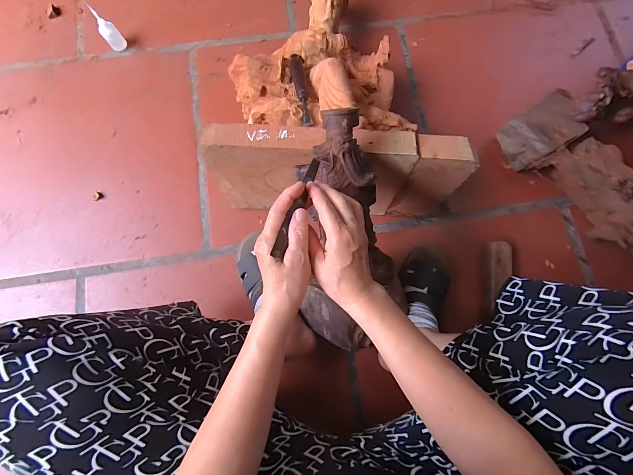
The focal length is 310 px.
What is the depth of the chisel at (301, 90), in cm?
54.0
